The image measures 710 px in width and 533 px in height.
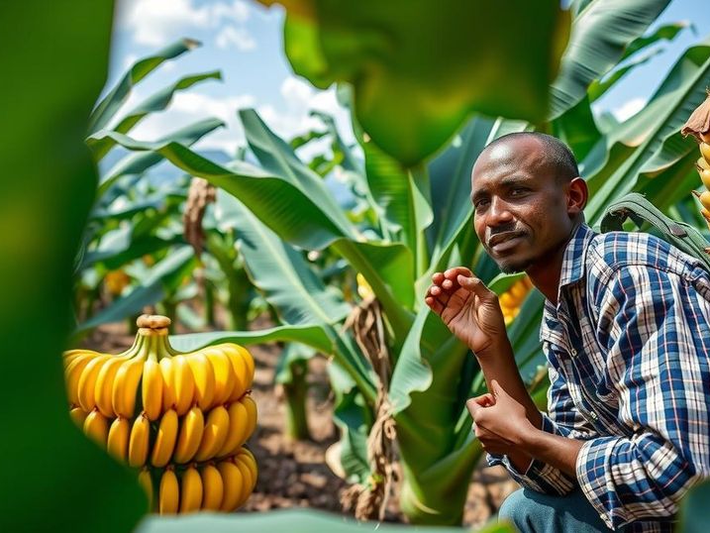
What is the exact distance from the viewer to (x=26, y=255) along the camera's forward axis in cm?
21

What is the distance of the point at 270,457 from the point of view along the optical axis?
3.03 metres

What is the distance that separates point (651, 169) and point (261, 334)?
0.90 m

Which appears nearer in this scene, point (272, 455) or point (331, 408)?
point (272, 455)

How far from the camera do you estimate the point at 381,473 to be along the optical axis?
1541 mm

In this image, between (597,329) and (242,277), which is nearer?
(597,329)

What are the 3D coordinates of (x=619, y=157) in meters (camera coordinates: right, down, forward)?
(0.61, -0.25, 1.52)

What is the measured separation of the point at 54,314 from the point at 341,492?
100 inches

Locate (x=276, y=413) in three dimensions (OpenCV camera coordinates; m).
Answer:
(-0.44, 0.82, 3.80)

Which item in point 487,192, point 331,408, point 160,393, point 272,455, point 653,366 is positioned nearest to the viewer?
point 653,366

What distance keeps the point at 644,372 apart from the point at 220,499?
0.82 m

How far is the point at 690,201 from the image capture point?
2.77 m

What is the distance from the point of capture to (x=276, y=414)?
12.4ft

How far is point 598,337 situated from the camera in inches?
35.1

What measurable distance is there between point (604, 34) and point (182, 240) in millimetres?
1819

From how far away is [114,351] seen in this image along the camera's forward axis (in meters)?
5.17

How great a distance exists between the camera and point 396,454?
1.69m

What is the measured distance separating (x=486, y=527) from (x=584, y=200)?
87 cm

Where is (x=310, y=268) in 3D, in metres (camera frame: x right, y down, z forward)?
(-0.13, 0.01, 2.03)

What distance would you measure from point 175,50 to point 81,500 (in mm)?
2007

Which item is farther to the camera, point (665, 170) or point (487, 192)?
point (665, 170)

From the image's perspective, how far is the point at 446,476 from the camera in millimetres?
1620

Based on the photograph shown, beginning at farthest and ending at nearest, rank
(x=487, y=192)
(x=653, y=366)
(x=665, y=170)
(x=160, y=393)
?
(x=665, y=170) → (x=160, y=393) → (x=487, y=192) → (x=653, y=366)
